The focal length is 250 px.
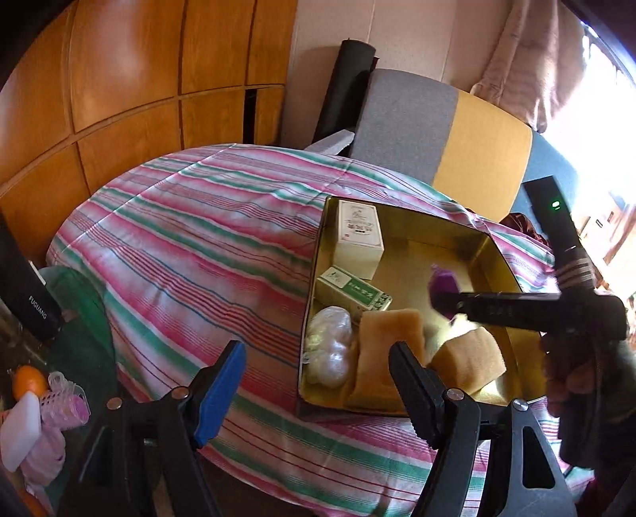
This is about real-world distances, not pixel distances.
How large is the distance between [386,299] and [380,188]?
0.322m

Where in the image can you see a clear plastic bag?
(329, 350)

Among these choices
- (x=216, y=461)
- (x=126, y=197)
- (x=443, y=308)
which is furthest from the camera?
(x=126, y=197)

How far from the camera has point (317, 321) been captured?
20.4cm

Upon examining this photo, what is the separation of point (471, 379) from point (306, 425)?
0.143m

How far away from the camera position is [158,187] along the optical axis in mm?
403

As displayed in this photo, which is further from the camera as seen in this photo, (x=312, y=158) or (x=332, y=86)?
(x=332, y=86)

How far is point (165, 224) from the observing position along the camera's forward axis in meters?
0.321

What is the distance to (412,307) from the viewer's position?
0.887 ft

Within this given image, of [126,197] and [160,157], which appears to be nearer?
[126,197]

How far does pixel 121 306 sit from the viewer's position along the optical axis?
0.212 meters

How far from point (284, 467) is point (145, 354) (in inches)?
6.35

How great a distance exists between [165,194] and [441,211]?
22.10 inches

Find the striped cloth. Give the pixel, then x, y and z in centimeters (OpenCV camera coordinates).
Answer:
[190,247], at (-16.7, -4.2, 29.5)

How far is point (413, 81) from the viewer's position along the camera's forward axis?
705 millimetres

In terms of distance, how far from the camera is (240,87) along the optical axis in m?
0.766

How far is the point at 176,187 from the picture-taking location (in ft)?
1.337

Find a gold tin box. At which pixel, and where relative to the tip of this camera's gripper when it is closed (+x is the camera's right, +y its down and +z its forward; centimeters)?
(402, 212), offset (12.6, -13.1, 20.2)

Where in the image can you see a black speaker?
(28, 294)

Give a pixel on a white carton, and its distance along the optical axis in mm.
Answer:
(357,238), 264 mm

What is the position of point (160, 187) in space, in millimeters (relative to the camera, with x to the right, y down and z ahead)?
(-320, -189, 404)

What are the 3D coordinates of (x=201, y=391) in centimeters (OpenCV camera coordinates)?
(-4.0, 4.0, 7.3)
